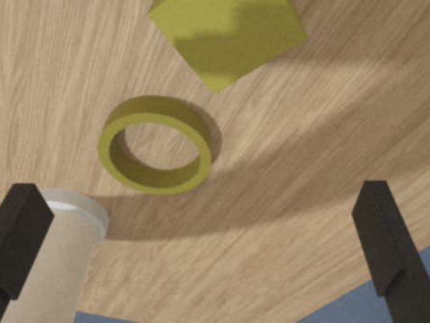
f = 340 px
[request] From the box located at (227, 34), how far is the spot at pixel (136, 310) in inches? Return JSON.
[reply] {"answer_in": 20}
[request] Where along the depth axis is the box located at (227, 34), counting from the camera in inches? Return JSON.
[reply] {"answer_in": 7}
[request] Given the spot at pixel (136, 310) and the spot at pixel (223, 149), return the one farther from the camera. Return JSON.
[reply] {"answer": "spot at pixel (136, 310)"}
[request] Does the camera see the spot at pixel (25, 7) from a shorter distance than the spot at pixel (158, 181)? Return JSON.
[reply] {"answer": true}
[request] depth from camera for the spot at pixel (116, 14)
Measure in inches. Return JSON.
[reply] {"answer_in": 9}
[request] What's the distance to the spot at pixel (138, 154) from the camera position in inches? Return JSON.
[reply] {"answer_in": 12}
